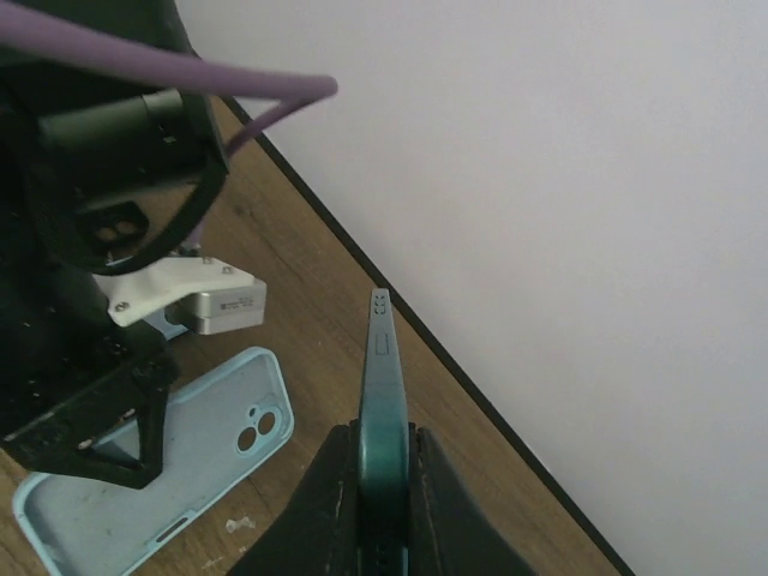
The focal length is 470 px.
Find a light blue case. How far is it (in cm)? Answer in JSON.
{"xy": [87, 527], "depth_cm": 24.5}
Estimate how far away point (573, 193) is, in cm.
43.2
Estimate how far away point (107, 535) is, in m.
0.256
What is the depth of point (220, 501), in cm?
33.6
